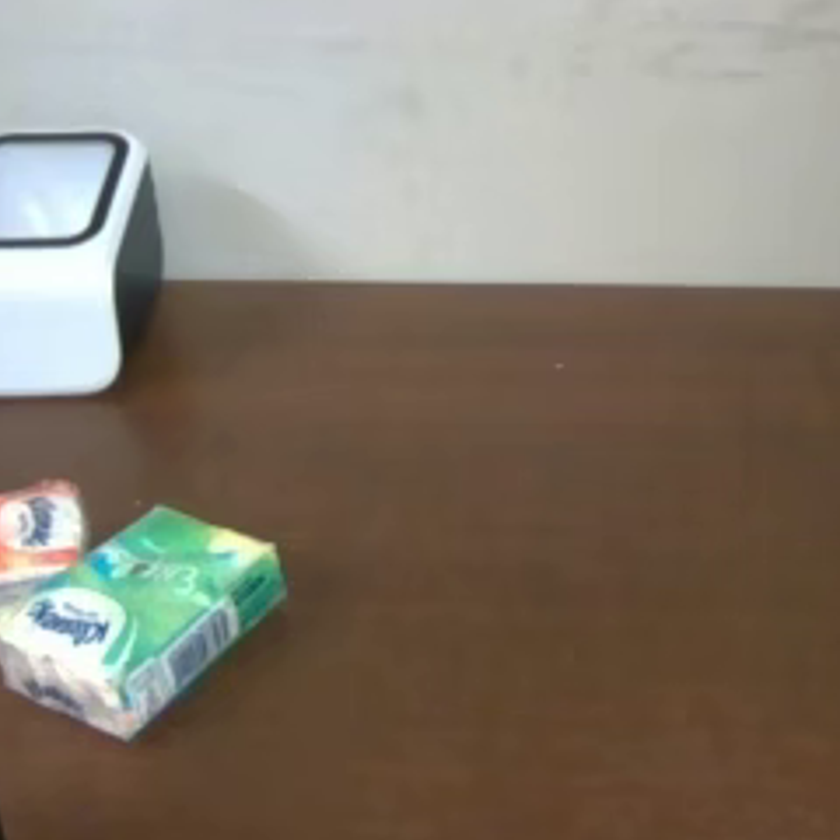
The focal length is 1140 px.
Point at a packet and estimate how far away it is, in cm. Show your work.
Position in the image: (127, 624)
Edge pixels: (43, 701), (226, 533)
Size in the image = √((226 - 43)² + (701 - 533)²) = 248 px
True size ≈ 7.2 cm
Distance from the camera = focal length × true size / size in the image = 1140 × 7.2 / 248 = 33.1 cm
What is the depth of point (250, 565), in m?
0.36
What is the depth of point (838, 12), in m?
0.56
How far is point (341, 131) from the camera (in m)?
0.59
